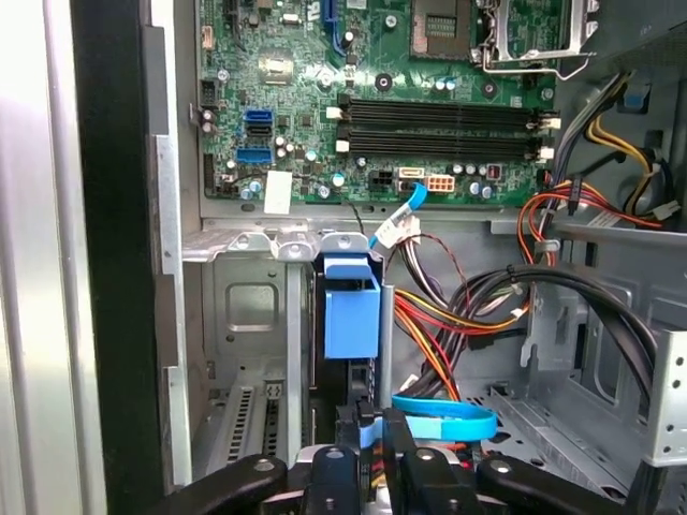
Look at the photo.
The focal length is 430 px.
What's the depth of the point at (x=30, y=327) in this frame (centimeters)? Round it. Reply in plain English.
The z-distance from the camera to the point at (x=30, y=327) is 13 cm.

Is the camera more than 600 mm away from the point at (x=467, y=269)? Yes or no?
No.

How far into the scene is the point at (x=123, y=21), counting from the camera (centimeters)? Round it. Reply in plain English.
The depth of the point at (x=123, y=21) is 12 cm.

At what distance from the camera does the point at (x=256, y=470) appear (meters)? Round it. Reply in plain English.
Looking through the camera, the point at (x=256, y=470) is about 0.10 m away.

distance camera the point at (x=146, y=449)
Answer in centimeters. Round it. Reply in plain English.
From where the picture was taken, the point at (x=146, y=449) is about 14 cm away.

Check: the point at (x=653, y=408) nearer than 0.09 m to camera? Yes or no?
No.

